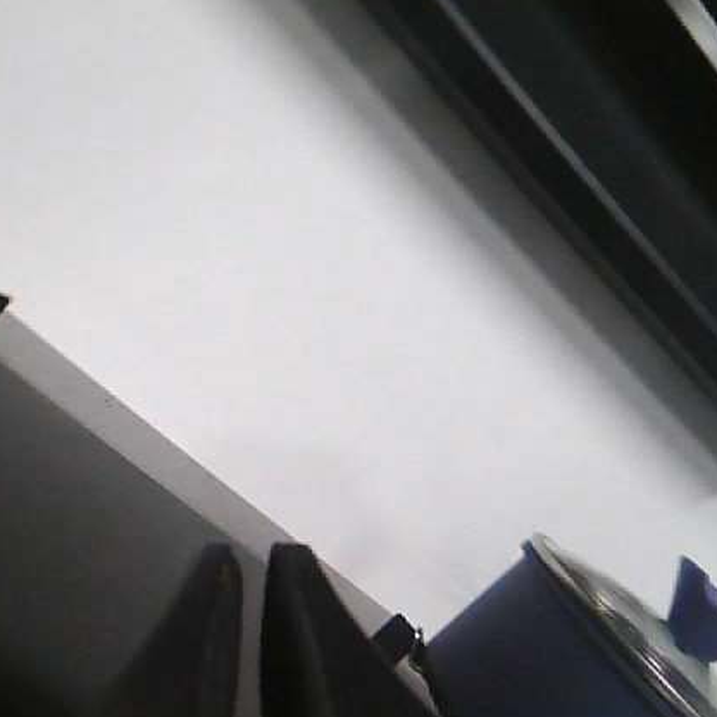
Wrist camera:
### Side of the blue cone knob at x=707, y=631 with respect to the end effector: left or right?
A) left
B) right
B

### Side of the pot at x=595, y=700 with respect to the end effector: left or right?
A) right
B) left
A

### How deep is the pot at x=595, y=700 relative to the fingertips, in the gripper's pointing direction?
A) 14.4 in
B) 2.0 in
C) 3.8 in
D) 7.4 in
D

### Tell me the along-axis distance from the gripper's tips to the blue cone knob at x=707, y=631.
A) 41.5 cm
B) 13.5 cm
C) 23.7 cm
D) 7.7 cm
C

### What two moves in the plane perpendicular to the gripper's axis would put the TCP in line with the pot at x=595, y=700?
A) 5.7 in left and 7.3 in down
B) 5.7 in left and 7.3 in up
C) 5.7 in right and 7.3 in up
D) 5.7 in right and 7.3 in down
D

